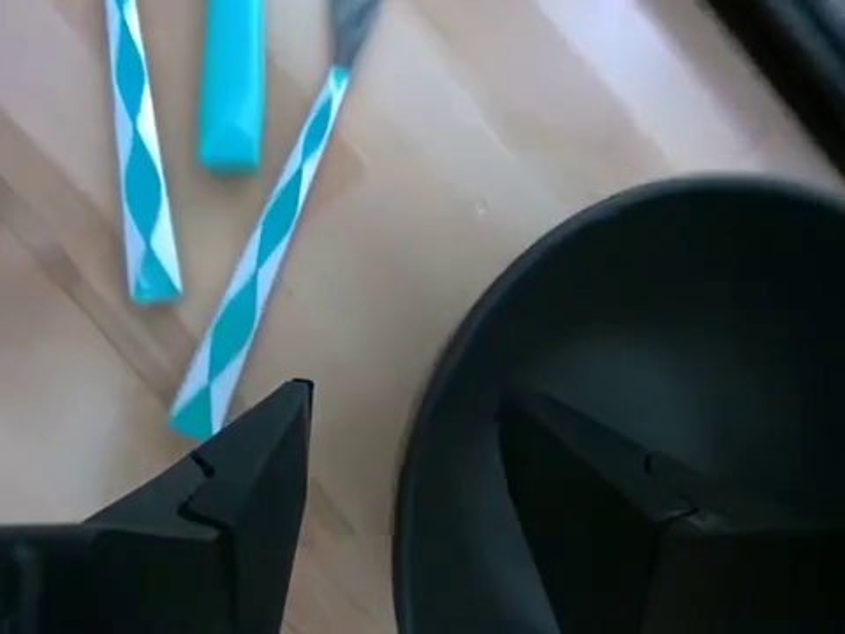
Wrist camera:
How distant is the black bowl @ (719, 317) from the gripper fingertips (millimetres)?
Answer:
The fingertips are 108 mm from the black bowl @ (719, 317).
